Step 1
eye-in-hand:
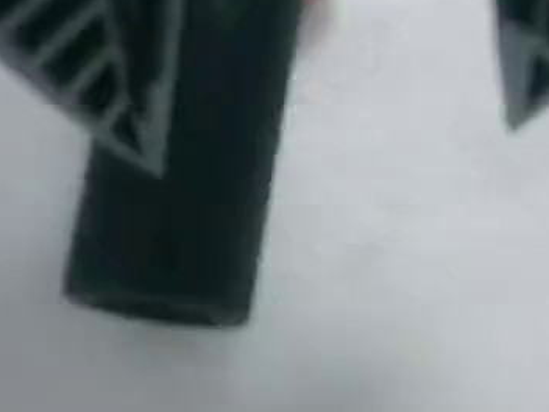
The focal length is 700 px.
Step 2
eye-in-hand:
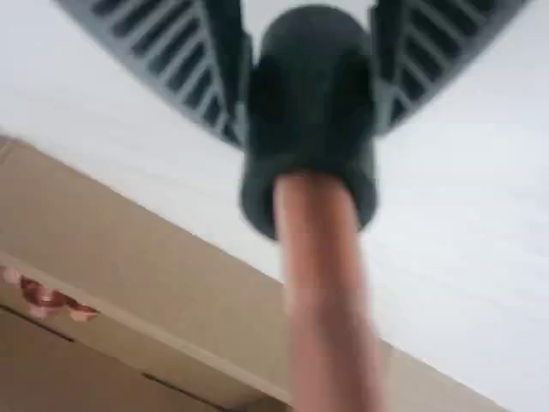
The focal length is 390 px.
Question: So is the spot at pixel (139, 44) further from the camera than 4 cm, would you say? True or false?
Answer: True.

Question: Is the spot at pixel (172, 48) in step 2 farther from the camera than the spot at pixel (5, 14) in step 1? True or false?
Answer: True.

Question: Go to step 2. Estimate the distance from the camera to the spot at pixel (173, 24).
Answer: ~9 cm.

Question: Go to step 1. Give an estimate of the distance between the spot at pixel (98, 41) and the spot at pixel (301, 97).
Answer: ~8 cm.

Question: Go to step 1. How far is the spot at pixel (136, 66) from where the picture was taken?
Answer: ~9 cm.

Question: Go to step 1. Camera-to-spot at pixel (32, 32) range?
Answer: ~8 cm.

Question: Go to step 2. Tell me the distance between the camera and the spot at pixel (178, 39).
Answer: ~10 cm.

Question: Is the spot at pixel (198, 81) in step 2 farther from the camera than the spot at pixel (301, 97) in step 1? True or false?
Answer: False.

